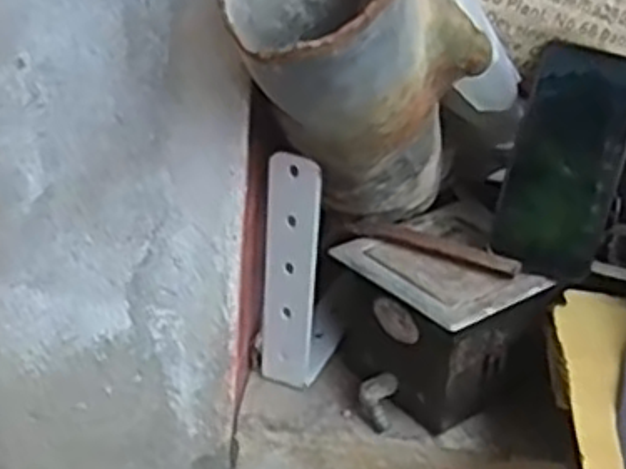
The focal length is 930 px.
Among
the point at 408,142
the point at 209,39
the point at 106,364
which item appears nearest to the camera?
the point at 209,39

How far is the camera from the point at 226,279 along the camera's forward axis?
64.7cm

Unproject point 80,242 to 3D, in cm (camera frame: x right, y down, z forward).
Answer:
(-15.9, 0.6, 64.5)

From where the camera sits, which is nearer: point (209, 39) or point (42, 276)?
point (209, 39)

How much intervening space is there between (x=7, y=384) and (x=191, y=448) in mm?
145

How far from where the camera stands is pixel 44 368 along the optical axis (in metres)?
0.695

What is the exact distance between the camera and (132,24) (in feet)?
1.854

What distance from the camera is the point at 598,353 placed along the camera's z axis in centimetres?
64.9

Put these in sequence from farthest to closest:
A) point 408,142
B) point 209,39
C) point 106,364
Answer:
point 106,364 → point 408,142 → point 209,39

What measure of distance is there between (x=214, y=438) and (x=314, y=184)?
21.6cm

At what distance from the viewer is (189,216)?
0.624 m

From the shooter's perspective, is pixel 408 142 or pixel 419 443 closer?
pixel 408 142

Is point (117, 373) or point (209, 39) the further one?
point (117, 373)

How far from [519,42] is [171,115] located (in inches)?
10.40

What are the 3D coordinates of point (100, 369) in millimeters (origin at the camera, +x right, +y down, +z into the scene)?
(-156, 99, 692)

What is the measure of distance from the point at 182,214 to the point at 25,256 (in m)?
0.120

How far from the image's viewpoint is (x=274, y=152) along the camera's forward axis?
639 mm

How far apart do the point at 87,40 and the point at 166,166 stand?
0.303ft

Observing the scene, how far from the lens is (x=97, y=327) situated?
0.675 m

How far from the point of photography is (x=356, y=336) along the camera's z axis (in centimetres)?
76.1

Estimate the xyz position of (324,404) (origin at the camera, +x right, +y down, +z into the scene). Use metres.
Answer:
(0.009, 0.132, 0.728)

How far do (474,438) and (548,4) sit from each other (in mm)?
324

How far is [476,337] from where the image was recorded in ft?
2.217
